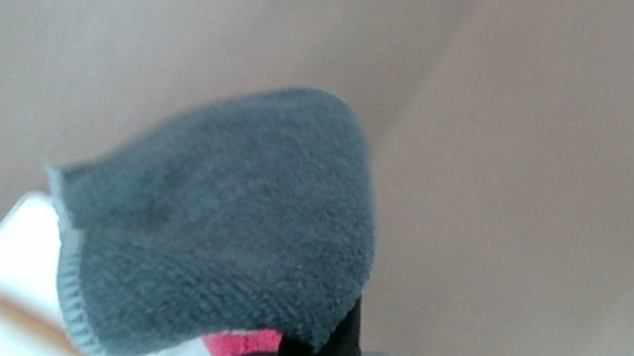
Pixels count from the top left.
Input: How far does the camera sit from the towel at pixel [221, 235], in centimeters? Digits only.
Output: 14.3
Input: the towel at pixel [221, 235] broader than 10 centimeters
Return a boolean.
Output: False
